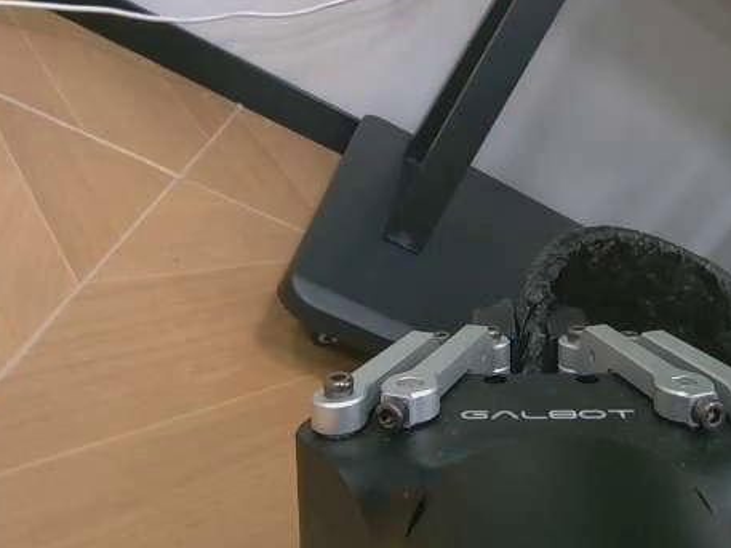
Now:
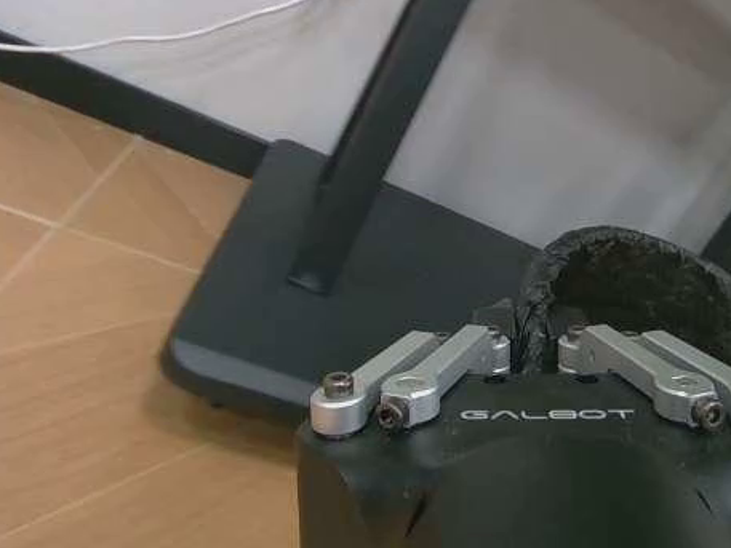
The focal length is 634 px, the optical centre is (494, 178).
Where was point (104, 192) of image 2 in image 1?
[215, 151]
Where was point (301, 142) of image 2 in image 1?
[389, 121]
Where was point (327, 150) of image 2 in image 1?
[412, 130]
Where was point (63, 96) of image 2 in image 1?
[178, 64]
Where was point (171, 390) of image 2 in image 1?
[279, 325]
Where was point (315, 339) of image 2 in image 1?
[409, 291]
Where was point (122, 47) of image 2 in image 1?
[233, 21]
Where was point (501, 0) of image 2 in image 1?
out of view
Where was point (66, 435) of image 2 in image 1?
[197, 352]
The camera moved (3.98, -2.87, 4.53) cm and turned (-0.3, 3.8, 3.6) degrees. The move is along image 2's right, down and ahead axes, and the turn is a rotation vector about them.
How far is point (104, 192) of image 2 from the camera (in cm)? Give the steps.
In image 1: (215, 151)
Lens distortion: small
With the camera's turn undone = (215, 151) rotated by (0.3, -3.8, -3.6) degrees = (162, 166)
Disparity in x = 162 - 104 = 58 px
Pixels from centre = 162 - 494 = -332 px
Depth = (focal length · move right - pixels from centre · move ahead) / disparity = (634 · 3.98 - (-332) · 4.53) / 58 = (2523.32 - (-1503.96)) / 58 = 4027.28 / 58 = 69.4 cm
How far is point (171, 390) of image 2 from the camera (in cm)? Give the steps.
In image 1: (279, 325)
Lens distortion: small
With the camera's turn undone = (279, 325) rotated by (0.3, -3.8, -3.6) degrees = (241, 340)
Disparity in x = 241 - 171 = 70 px
Pixels from centre = 241 - 494 = -253 px
Depth = (focal length · move right - pixels from centre · move ahead) / disparity = (634 · 3.98 - (-253) · 4.53) / 70 = (2523.32 - (-1146.09)) / 70 = 3669.41 / 70 = 52.4 cm
